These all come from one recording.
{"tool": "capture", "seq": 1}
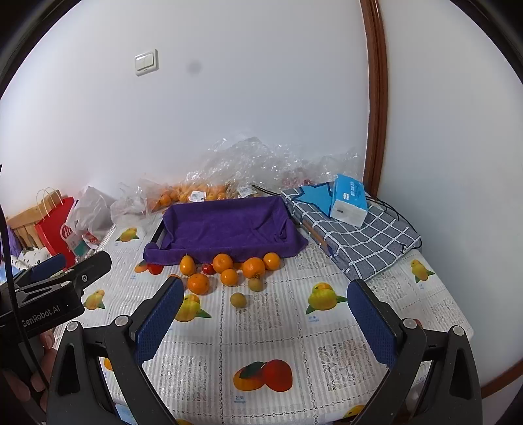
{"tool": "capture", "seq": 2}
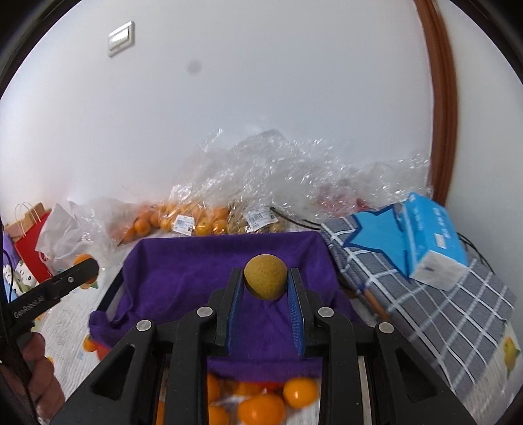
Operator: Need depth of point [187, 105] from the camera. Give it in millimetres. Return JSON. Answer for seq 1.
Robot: {"answer_mm": 556}
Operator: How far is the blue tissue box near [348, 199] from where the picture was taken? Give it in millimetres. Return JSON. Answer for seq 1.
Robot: {"answer_mm": 456}
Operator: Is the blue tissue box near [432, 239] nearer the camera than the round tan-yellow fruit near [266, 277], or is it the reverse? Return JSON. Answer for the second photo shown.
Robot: {"answer": "round tan-yellow fruit"}
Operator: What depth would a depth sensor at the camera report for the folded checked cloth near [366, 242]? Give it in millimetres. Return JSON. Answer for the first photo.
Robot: {"answer_mm": 422}
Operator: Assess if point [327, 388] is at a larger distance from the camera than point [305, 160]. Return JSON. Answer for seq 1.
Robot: {"answer": false}
